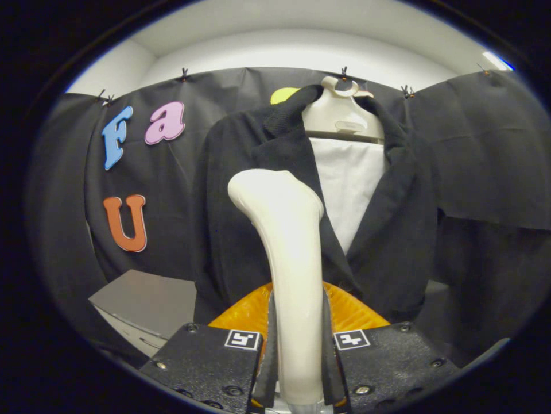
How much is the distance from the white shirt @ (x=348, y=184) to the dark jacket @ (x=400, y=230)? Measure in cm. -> 10.7 cm
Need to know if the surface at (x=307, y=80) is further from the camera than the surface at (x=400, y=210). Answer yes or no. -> Yes
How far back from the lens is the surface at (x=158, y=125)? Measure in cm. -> 61.7 cm
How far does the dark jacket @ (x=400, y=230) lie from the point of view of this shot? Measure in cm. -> 21.5 cm
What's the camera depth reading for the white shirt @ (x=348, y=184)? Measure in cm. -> 22.9 cm
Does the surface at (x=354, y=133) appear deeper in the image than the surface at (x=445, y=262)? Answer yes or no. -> No
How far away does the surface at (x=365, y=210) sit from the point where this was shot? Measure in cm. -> 21.7 cm
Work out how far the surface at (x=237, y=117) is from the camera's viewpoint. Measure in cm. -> 23.5 cm
